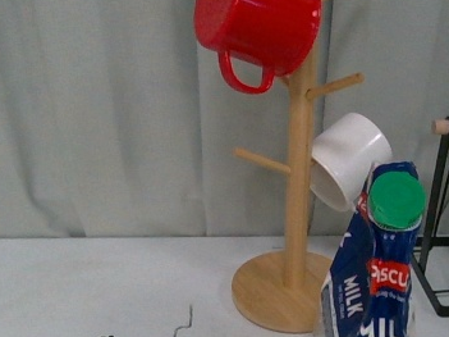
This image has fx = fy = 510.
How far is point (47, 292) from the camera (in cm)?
52.9
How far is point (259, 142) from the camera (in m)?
0.530
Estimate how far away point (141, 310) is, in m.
0.506
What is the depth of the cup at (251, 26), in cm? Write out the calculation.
Physical size ~ 8.8 cm
Opposite edges: (195, 8), (312, 46)
Size in the image = sqrt((312 - 195)**2 + (46 - 8)**2) = 123 px
Distance from the camera = focal length * physical size / size in the image = 510 * 8.8 / 123 = 36.5 cm
